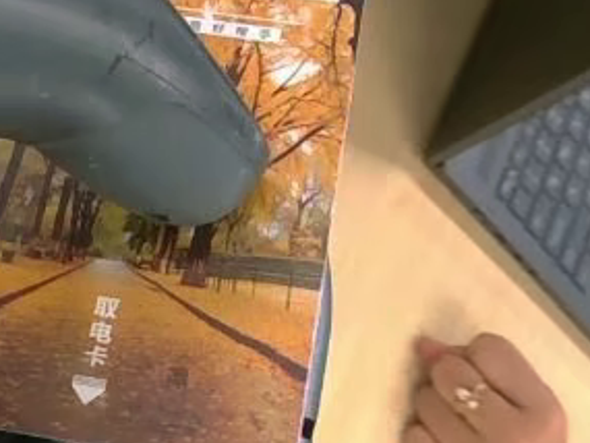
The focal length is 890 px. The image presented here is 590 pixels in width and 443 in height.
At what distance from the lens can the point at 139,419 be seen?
0.118 m

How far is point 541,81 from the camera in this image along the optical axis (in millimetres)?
389

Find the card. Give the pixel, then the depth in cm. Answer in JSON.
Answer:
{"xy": [137, 352], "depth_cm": 12.1}

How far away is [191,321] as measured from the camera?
12.2 cm

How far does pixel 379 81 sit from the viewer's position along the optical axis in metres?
0.428

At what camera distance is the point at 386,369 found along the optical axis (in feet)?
1.404

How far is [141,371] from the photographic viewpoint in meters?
0.120

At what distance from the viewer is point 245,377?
0.395ft

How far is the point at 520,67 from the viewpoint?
409 mm
